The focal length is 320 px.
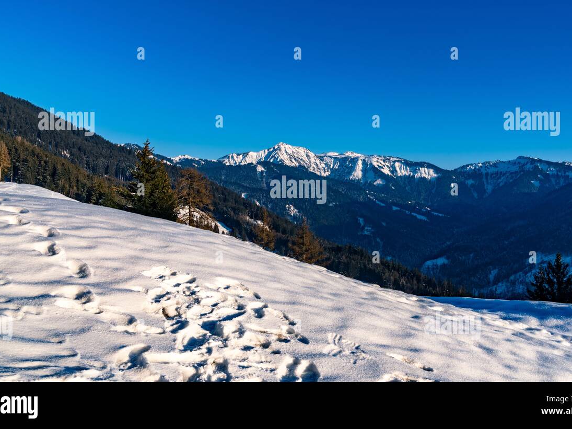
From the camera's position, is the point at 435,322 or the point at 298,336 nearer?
the point at 298,336

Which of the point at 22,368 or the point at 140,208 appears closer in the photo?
the point at 22,368

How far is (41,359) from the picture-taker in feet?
14.2

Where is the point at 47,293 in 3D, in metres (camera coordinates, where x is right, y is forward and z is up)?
(-4.51, 6.23, -1.51)

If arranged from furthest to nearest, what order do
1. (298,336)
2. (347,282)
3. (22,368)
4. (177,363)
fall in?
(347,282)
(298,336)
(177,363)
(22,368)

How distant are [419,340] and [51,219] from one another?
38.1 ft

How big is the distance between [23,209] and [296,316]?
10.6 meters

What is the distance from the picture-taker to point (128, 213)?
15726 mm

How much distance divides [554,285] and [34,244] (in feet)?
168

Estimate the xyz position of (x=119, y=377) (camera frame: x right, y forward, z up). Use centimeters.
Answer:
(-221, 433, -217)

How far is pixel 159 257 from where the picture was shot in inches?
363

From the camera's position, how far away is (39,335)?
4.95 metres

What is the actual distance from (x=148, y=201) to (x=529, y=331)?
29559 mm

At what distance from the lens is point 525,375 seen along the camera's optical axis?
6.52 m

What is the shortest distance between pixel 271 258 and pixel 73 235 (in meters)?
7.03

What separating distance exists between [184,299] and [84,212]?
8.58 metres

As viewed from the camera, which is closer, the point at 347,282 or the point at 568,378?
the point at 568,378

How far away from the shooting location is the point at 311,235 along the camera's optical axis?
41866 mm

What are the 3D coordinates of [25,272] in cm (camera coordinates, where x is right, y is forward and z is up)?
(-545, 690, -122)

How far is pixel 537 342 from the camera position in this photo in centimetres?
893

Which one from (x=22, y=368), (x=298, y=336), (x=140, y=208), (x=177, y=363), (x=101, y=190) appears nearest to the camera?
(x=22, y=368)
